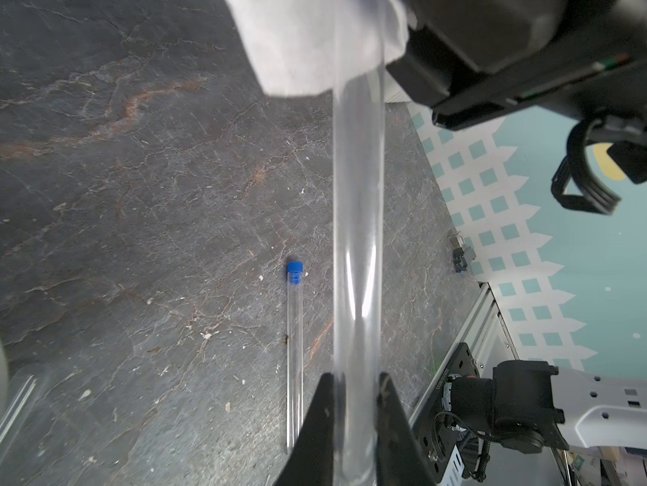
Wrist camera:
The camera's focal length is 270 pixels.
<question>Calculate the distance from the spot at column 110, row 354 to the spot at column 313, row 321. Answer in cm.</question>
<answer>16.3 centimeters.</answer>
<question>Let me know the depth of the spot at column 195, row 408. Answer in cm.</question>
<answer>21.3 centimeters.</answer>
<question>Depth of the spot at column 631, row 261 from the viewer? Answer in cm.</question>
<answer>42.2 centimeters.</answer>
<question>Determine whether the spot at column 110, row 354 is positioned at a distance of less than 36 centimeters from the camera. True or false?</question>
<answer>True.</answer>
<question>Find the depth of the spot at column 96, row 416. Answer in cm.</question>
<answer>18.4 centimeters.</answer>
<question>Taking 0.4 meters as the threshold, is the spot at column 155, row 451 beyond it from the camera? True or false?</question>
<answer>False.</answer>
